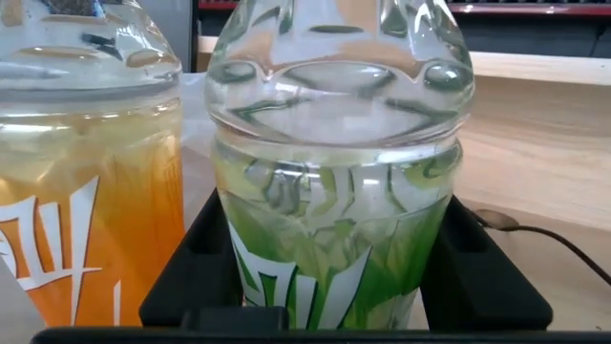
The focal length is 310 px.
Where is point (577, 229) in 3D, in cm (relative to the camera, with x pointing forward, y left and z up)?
(33.5, -29.4, -6.4)

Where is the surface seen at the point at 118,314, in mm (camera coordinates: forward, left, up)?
(118, 70, -55)

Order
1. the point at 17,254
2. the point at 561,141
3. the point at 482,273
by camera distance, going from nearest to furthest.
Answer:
the point at 482,273
the point at 17,254
the point at 561,141

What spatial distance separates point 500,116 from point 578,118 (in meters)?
0.068

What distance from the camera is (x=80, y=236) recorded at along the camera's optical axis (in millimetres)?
99

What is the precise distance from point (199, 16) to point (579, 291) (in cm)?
45.2

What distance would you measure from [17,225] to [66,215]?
0.013 metres

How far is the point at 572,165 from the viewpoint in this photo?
334mm

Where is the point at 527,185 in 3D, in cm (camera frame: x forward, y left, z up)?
(35.8, -25.7, -1.7)

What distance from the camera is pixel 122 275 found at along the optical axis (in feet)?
0.376

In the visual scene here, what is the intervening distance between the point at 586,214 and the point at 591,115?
0.363 feet

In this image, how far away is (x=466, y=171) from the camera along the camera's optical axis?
38.0 cm

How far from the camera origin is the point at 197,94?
0.673 feet

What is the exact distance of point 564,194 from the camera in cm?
34.6

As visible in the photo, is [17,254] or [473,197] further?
[473,197]

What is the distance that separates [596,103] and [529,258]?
16.9 cm

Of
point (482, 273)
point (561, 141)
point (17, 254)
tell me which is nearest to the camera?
point (482, 273)

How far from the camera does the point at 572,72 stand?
233 mm

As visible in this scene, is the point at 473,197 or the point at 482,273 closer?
the point at 482,273

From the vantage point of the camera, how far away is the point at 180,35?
349 mm

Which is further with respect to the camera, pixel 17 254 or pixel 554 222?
pixel 554 222

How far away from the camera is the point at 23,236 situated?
0.307 feet

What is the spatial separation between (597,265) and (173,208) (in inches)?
13.66
